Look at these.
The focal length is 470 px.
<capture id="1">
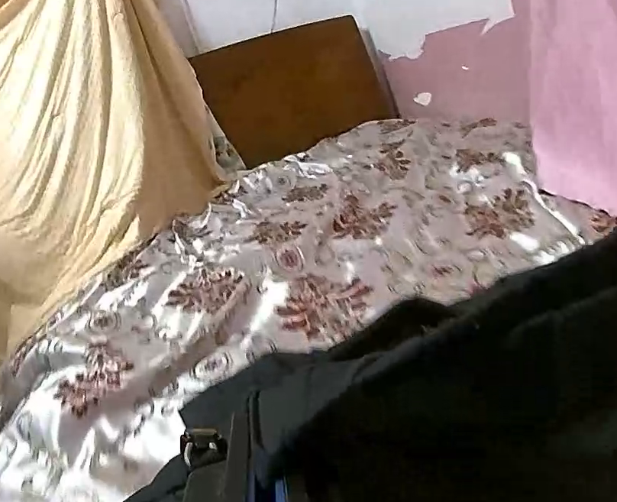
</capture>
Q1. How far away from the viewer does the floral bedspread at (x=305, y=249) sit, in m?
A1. 0.879

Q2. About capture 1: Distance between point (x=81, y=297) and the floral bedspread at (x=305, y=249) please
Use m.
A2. 0.480

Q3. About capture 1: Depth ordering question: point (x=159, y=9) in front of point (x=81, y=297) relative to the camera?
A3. No

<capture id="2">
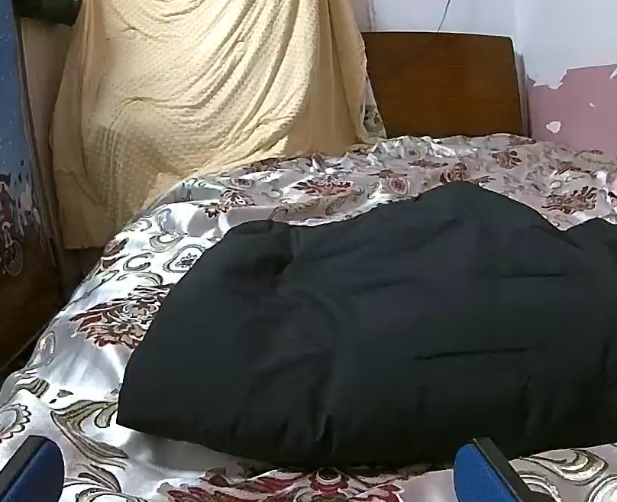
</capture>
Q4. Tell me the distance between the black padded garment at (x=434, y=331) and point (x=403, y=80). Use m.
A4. 1.817

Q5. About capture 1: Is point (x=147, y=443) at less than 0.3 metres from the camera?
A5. No

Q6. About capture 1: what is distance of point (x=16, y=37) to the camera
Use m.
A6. 1.255

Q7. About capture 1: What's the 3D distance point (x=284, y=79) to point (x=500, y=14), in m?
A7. 0.854

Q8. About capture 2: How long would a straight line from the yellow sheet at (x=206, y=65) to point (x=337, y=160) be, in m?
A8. 0.558

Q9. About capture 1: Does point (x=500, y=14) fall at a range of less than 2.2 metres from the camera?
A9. Yes

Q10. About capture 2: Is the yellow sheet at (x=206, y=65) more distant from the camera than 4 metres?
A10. No

